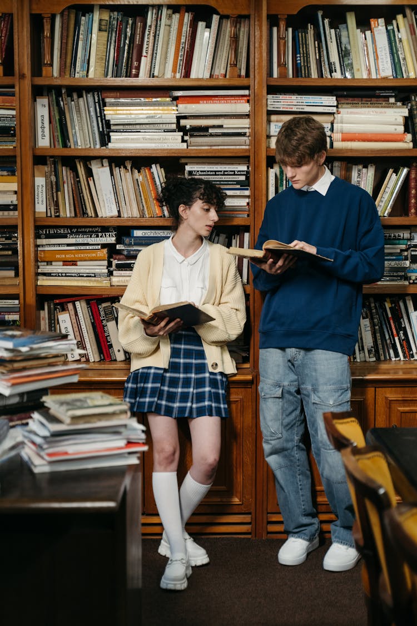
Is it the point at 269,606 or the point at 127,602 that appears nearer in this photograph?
the point at 127,602

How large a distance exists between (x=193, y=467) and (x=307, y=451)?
1.81 ft

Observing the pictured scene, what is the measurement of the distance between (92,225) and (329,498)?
1565 millimetres

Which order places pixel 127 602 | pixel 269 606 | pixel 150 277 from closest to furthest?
1. pixel 127 602
2. pixel 269 606
3. pixel 150 277

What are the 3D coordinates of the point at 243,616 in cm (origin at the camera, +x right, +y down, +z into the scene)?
(12, 102, 218)

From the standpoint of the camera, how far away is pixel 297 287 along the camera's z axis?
101 inches

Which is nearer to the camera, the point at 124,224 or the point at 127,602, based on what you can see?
the point at 127,602

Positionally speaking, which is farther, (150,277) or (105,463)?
(150,277)

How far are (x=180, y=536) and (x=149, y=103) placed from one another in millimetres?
1842

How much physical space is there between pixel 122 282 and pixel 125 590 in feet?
5.87

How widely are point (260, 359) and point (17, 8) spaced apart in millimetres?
1842

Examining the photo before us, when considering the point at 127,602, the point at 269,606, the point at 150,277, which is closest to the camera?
the point at 127,602

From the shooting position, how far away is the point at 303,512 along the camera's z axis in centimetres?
267

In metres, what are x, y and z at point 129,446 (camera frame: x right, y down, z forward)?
(-0.17, 0.30, 1.44)

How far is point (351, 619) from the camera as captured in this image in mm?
2148

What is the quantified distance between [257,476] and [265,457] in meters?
0.18

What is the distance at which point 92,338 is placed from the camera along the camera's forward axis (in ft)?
9.95

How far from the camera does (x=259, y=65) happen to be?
284 centimetres

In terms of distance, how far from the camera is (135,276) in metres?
2.73

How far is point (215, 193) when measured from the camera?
2.77 metres

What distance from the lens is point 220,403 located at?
263cm

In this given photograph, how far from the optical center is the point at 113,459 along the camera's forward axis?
1.43m

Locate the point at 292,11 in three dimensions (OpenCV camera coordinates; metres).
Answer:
(0.37, -1.32, 2.84)
